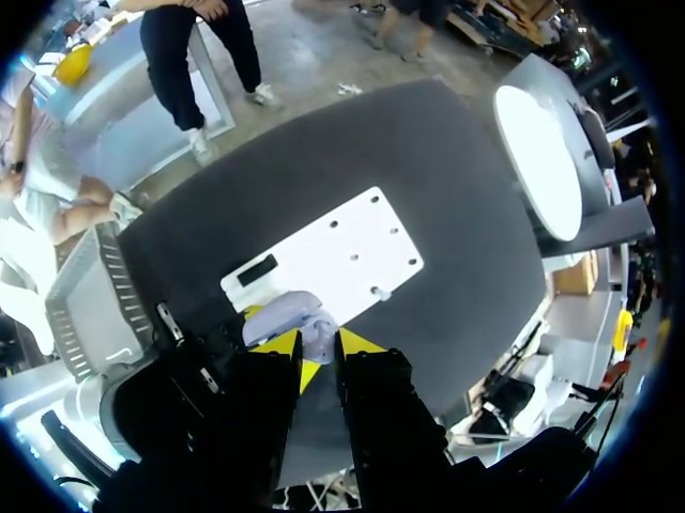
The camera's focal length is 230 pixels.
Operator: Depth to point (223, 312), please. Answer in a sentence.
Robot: The range from the camera to point (223, 312) is 12.4 inches.
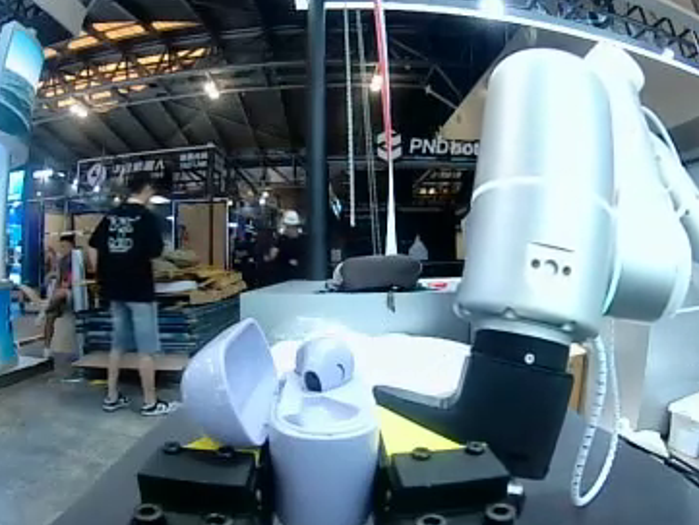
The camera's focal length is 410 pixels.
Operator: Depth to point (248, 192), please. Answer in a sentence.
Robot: The range from the camera to point (248, 192) is 227.1 inches.
